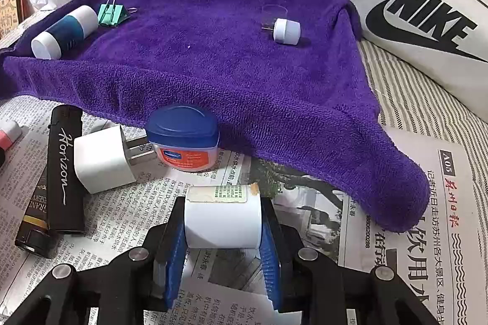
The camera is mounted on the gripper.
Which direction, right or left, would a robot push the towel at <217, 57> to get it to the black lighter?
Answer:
left
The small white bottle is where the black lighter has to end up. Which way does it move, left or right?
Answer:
right
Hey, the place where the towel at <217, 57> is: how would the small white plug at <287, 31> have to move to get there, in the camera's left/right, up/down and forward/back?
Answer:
left by 6.1 centimetres, down by 2.7 centimetres, back by 0.1 centimetres
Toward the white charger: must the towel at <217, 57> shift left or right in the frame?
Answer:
left
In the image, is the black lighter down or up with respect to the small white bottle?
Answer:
up
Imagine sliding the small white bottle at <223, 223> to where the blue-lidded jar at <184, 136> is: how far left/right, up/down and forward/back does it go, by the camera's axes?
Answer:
left by 1.7 centimetres, up by 3.5 centimetres, forward by 1.7 centimetres
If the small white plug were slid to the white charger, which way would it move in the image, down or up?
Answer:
down
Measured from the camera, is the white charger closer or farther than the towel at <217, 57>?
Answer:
closer
